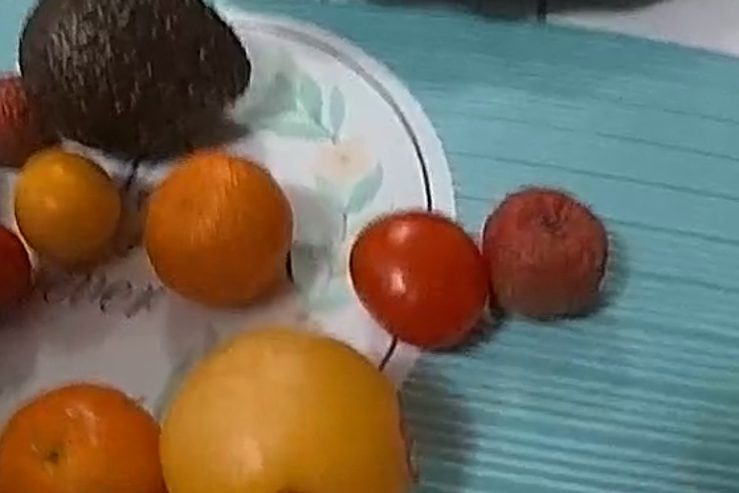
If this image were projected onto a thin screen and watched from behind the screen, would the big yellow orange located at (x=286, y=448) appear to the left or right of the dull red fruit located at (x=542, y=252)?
right
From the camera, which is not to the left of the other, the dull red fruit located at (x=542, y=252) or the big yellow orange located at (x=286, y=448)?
the dull red fruit
